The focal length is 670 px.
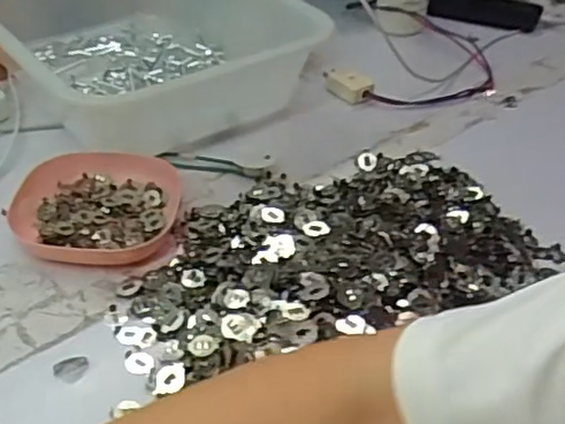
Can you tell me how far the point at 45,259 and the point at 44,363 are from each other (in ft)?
0.333

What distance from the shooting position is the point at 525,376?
247 mm

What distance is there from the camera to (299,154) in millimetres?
662

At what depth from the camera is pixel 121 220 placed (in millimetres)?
557

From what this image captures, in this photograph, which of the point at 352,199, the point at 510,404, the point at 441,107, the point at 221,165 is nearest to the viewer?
the point at 510,404

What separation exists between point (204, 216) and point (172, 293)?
95mm

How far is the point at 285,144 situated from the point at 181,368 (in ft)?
0.969

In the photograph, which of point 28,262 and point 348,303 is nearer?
point 348,303

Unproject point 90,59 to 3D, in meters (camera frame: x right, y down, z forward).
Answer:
(-0.227, -0.180, 0.774)

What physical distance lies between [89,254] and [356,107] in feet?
1.223

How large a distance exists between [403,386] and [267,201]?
310 millimetres

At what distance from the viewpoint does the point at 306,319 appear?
0.440 m

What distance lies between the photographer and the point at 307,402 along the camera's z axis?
11.52 inches

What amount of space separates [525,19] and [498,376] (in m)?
0.844

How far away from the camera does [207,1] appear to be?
0.886 m

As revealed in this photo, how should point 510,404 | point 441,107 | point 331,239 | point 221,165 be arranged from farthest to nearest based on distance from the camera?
point 441,107
point 221,165
point 331,239
point 510,404

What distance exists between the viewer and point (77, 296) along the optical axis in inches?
19.11

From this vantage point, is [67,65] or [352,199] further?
[67,65]

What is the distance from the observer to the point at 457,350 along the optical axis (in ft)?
0.889

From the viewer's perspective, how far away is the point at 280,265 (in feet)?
1.552

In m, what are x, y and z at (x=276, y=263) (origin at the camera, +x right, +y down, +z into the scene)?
(-0.005, 0.037, 0.475)

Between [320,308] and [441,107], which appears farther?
[441,107]

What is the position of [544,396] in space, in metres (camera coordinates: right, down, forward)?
(0.090, 0.065, 0.244)
